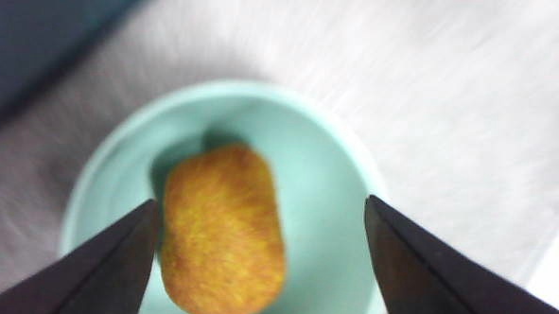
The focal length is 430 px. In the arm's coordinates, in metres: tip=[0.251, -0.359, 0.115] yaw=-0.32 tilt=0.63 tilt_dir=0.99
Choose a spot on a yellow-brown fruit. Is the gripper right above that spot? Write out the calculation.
Yellow-brown fruit: pixel (223, 229)
Going straight down, the gripper lands at: (244, 211)
Offset right in the picture ≈ -0.008 m
Offset up in the picture ≈ -0.006 m
Picture right, in the arm's axes = (cos(yaw), sin(yaw)) = (cos(-0.32), sin(-0.32)) = (0.949, -0.315)
Picture up, in the arm's axes = (-sin(yaw), cos(yaw)) = (0.315, 0.949)
Move = offset right × picture right + offset up × picture up = -0.008 × (0.949, -0.315) + (-0.006) × (0.315, 0.949) = (-0.009, -0.003) m
New position = tip + move = (0.251, -0.359) + (-0.009, -0.003) = (0.242, -0.362) m
Length of the move = √((-0.009)² + (-0.003)²) = 0.009 m
Lined up (within 0.02 m)? 0.009 < 0.02, so yes
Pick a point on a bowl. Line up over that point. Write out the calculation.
Bowl: pixel (328, 163)
Going straight down, the gripper lands at: (244, 211)
Offset right in the picture ≈ 0.038 m
Offset up in the picture ≈ 0.021 m
Picture right, in the arm's axes = (cos(yaw), sin(yaw)) = (cos(-0.32), sin(-0.32)) = (0.949, -0.315)
Picture up, in the arm's axes = (-sin(yaw), cos(yaw)) = (0.315, 0.949)
Move = offset right × picture right + offset up × picture up = 0.038 × (0.949, -0.315) + 0.021 × (0.315, 0.949) = (0.043, 0.008) m
New position = tip + move = (0.251, -0.359) + (0.043, 0.008) = (0.294, -0.351) m
Length of the move = √(0.043² + 0.008²) = 0.044 m
Lined up before the move (within 0.02 m)? 0.044 ≥ 0.02, so no
